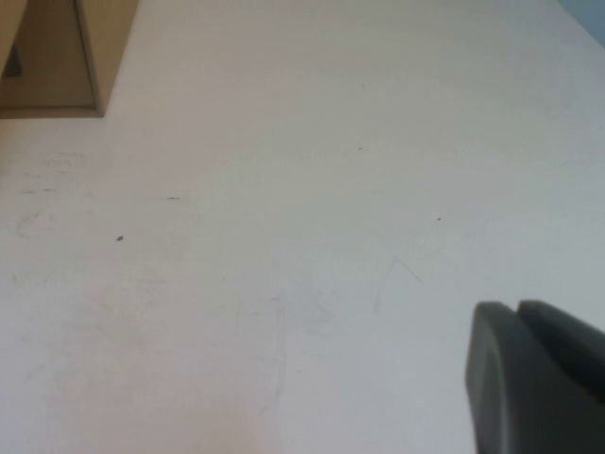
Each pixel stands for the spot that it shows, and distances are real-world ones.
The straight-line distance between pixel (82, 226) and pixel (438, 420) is 22.8 centimeters.
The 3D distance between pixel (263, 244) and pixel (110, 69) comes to 23.2 centimeters.
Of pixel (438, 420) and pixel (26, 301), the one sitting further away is pixel (26, 301).
